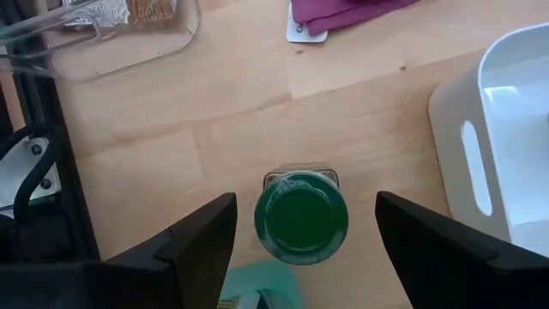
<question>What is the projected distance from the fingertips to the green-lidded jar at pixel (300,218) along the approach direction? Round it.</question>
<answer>Estimated 2 centimetres.</answer>
